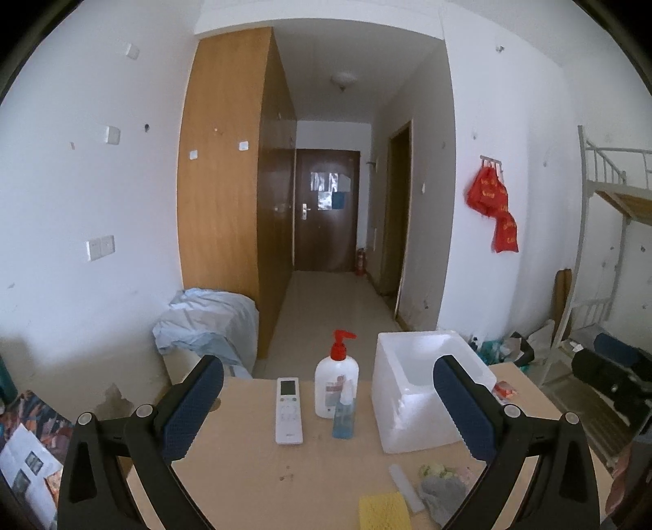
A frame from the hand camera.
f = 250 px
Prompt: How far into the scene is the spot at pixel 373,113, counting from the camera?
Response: 295.1 cm

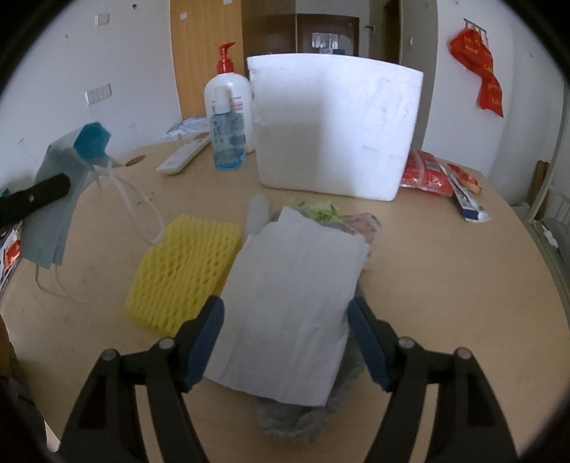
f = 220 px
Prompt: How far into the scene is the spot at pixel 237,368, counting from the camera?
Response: 10.5 cm

